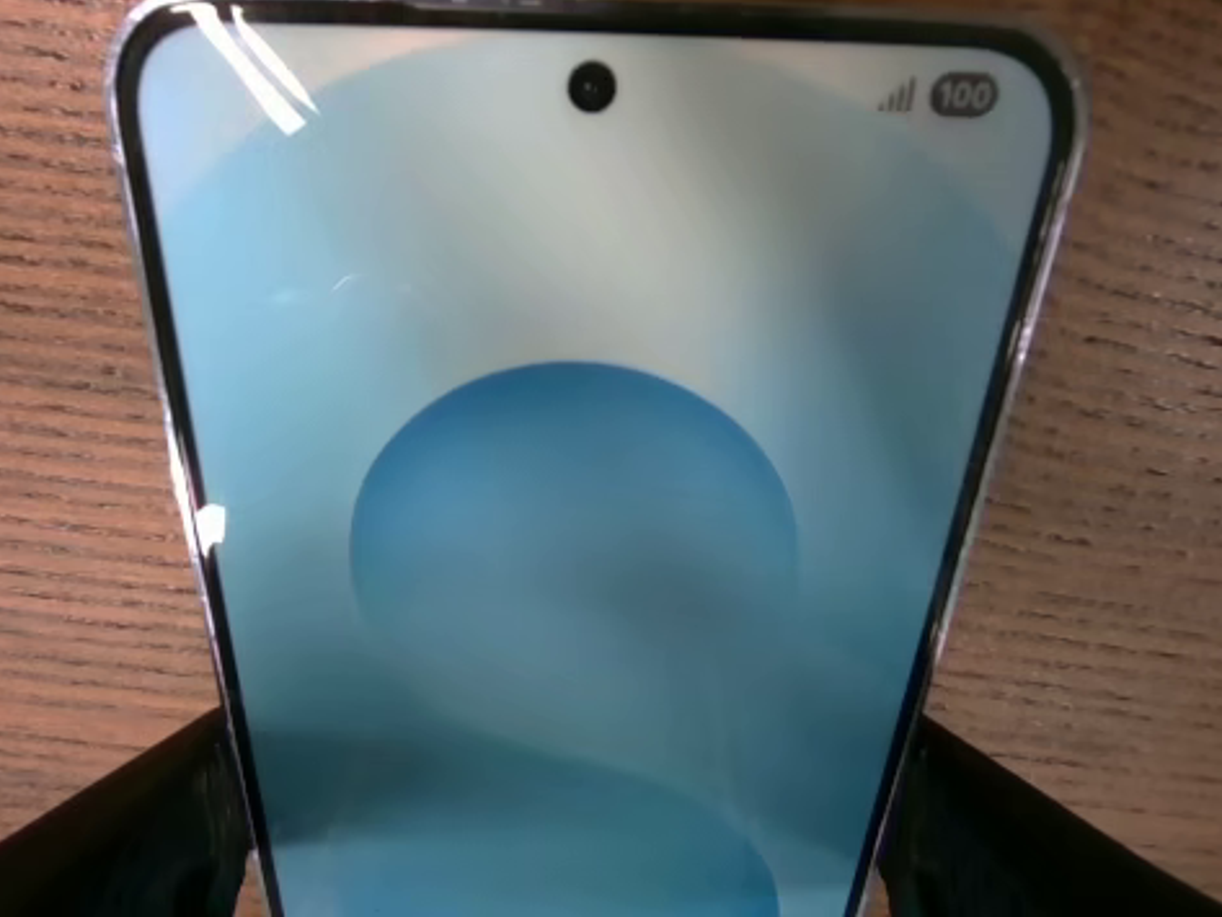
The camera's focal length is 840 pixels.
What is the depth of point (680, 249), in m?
0.063
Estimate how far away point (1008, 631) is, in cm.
9.0
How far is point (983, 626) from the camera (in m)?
0.089
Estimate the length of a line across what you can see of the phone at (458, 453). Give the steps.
Actual span ≈ 6.9 cm
Opposite edges: (174, 453), (988, 453)
Span in pixels = 988 - 174 = 814 px
